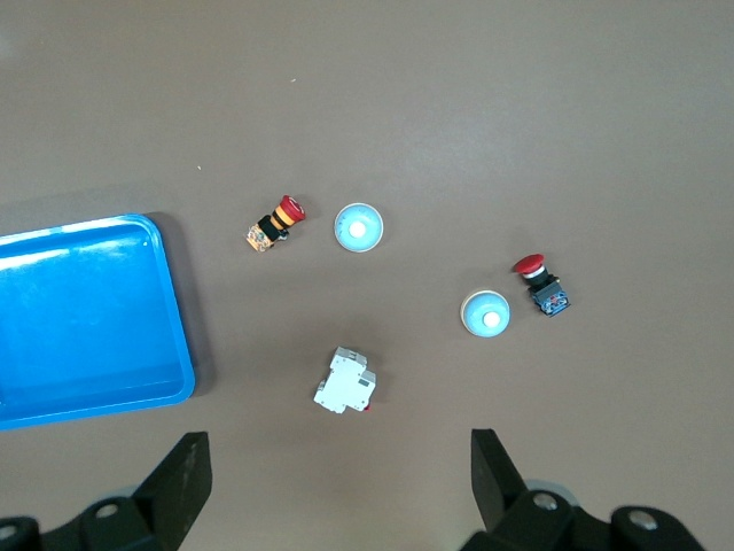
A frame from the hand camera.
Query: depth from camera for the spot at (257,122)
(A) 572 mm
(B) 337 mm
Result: A
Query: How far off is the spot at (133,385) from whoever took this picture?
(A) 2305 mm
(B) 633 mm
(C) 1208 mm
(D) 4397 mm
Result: B
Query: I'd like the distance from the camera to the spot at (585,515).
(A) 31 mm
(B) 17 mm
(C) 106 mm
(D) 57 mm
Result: C
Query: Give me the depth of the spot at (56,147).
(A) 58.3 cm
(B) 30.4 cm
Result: A
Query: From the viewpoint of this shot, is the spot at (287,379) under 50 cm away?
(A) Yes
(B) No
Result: B
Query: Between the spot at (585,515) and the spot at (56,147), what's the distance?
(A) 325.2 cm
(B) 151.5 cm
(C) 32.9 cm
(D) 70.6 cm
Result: D
